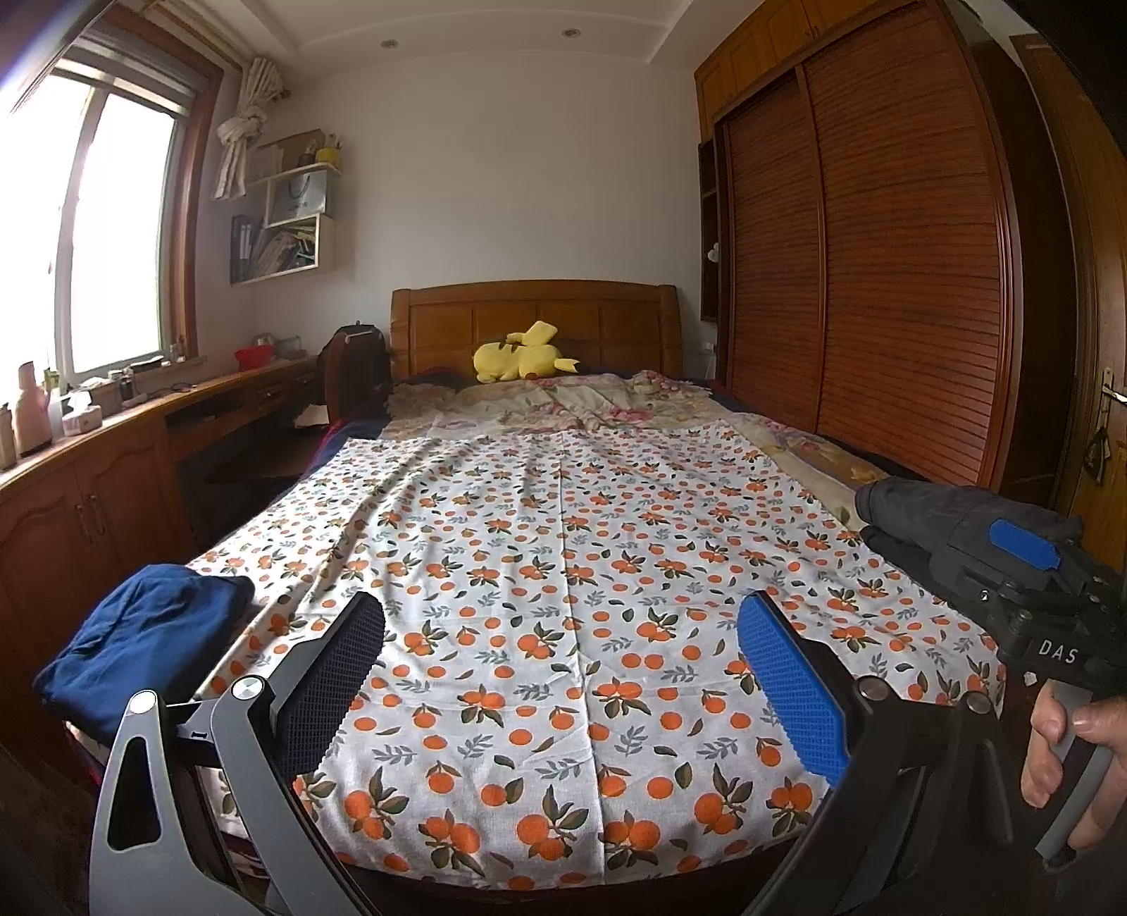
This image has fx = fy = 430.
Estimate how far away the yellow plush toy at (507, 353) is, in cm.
195.3
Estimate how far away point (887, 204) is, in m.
0.73
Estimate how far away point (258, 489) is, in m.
1.24
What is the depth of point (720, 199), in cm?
161.4
